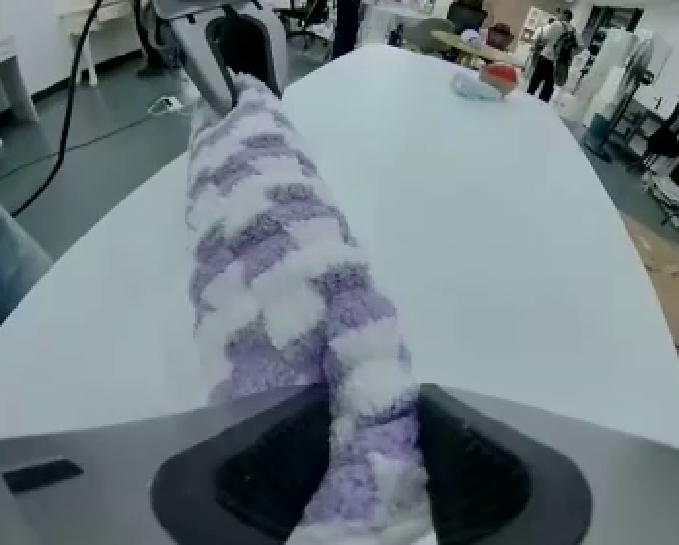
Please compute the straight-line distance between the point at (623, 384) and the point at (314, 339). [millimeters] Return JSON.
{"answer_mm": 275}
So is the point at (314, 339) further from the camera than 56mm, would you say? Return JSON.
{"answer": true}
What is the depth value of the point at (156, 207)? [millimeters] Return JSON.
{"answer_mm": 249}
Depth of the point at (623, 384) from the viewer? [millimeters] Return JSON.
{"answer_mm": 185}
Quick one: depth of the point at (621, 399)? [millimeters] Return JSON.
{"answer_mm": 177}
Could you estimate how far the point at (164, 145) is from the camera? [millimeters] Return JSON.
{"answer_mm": 1785}
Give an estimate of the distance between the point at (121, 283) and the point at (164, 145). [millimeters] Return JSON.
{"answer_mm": 2095}
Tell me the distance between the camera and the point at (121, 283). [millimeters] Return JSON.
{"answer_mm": 201}
